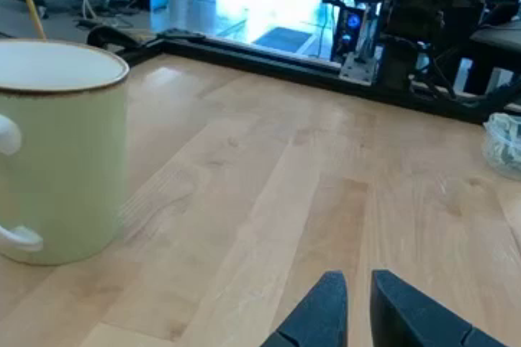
Operator: Relative to the hand, does the mug fall on the left or right?
(a) left (b) right
Robot: (a)
Operator: How far must I push the gripper forward so the fingertips line up with the mug?
(a) 0.150 m (b) 0.105 m (c) 0.213 m
Robot: (a)
